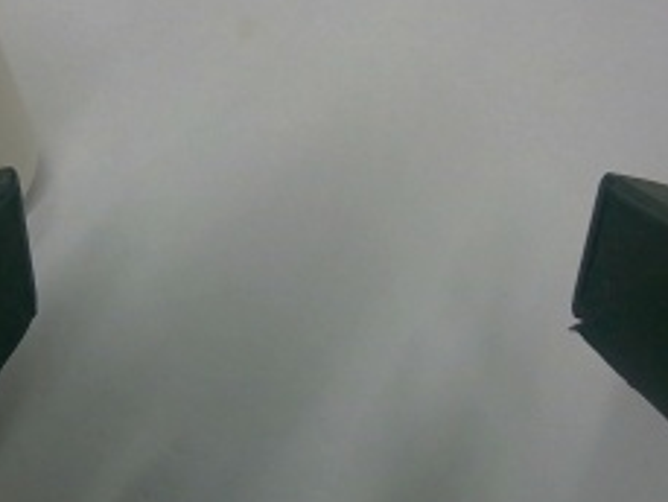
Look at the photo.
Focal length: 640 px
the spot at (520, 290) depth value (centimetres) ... 14
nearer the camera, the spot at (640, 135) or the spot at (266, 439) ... spot at (266, 439)
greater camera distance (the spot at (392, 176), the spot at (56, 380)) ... spot at (392, 176)
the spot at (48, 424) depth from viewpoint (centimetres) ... 12
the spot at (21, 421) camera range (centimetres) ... 12
